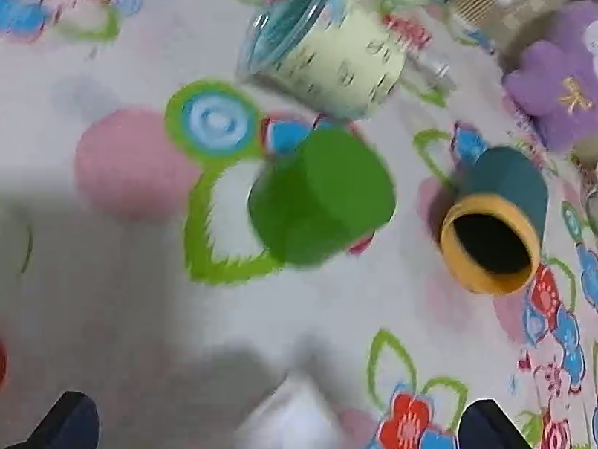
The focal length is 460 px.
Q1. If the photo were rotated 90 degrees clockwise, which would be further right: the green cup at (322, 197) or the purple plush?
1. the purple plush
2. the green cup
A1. 1

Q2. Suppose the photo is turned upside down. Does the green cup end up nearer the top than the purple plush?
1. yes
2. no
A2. 1

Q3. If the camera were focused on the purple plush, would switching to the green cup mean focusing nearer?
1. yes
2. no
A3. 1

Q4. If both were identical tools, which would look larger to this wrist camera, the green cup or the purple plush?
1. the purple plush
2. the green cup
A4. 2

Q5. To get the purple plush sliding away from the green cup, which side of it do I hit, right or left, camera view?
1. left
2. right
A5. 1

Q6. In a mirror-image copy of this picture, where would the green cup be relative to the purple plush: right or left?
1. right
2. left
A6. 1

